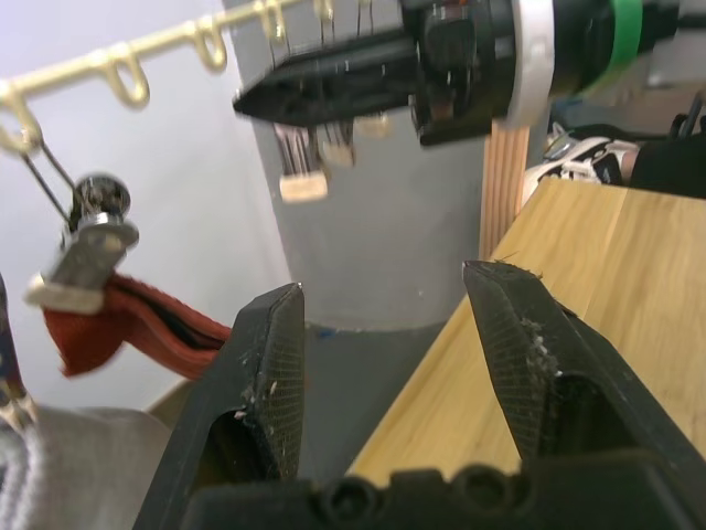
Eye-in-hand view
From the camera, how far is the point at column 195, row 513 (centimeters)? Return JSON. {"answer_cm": 5.5}
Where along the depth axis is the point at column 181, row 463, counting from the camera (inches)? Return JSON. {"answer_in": 2.4}
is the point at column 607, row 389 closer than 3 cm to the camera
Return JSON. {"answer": false}
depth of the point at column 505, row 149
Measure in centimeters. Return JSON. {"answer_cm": 46.0}
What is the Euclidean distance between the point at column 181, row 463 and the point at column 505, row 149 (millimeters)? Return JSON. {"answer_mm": 458}
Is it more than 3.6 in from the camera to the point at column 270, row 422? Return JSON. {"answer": false}
